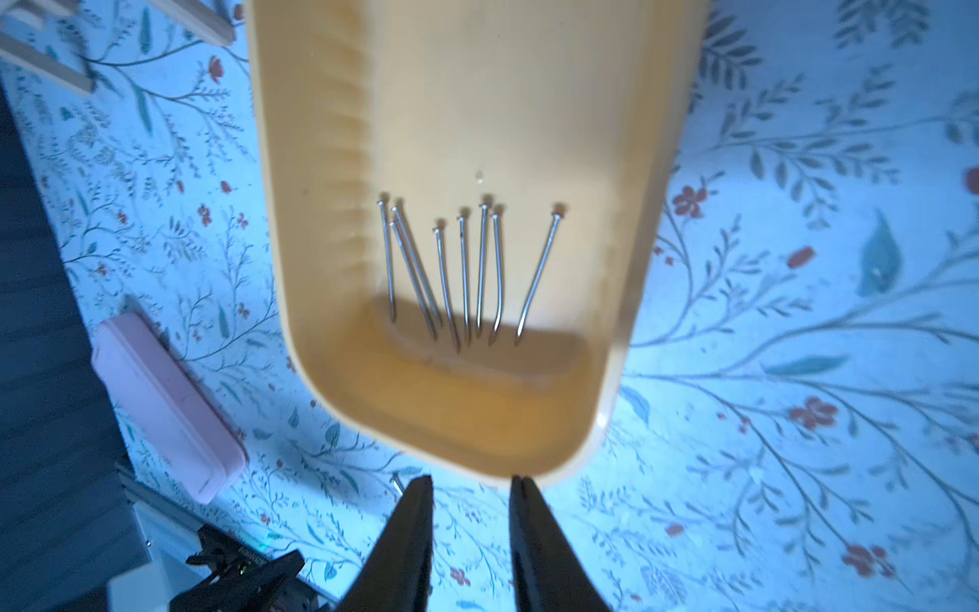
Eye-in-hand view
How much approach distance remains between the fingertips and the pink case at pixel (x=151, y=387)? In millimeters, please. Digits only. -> 201
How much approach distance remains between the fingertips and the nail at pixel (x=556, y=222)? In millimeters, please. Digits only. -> 106
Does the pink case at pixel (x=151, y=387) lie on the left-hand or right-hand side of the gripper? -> left
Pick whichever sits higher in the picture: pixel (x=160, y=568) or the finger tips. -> the finger tips
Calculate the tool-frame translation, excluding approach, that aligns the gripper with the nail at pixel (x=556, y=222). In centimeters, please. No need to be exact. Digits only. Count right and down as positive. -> 4, -4
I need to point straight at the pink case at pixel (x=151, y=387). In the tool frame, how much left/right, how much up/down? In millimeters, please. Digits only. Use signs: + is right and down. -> -323, 136
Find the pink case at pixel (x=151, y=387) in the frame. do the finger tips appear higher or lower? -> lower
